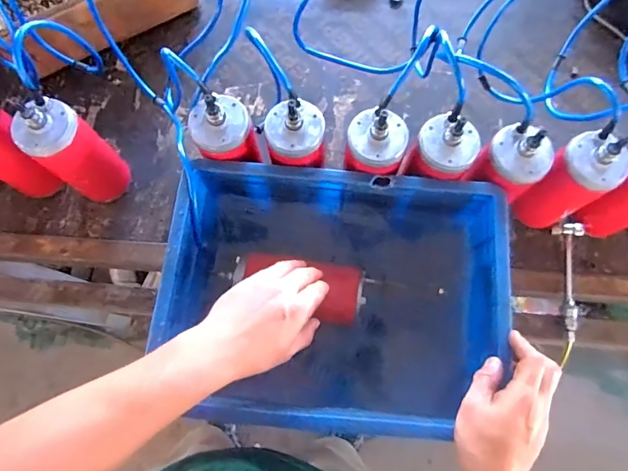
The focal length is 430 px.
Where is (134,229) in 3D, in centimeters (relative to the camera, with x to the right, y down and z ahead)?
(-27.0, -0.9, 65.3)

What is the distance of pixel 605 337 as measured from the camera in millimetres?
596

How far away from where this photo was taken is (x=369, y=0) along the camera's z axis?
76.6cm

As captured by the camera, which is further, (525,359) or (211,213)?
(211,213)

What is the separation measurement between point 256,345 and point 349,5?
2.105 ft

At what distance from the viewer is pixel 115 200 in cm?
66.5

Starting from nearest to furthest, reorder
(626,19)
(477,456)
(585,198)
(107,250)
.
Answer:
(477,456) < (585,198) < (107,250) < (626,19)

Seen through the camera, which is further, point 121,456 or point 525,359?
point 525,359

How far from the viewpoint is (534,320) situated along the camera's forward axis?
625mm

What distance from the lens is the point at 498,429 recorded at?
40.1 cm

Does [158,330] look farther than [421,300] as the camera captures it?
No

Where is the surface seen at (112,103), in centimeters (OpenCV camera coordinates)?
(-33.2, -21.9, 71.6)

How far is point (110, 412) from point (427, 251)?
1.407 feet

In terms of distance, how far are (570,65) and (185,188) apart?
2.168 feet

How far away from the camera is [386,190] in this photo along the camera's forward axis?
0.524 m

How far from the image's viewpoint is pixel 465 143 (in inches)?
19.86

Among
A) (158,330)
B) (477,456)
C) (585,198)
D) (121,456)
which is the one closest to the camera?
(121,456)

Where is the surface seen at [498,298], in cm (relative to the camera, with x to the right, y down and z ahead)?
(21.2, 7.3, 48.6)

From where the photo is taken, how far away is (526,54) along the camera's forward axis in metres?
0.734

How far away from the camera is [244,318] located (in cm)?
41.2

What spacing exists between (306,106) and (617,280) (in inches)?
20.58

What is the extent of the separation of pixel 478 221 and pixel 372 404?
0.302 metres

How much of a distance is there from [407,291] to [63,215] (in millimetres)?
529
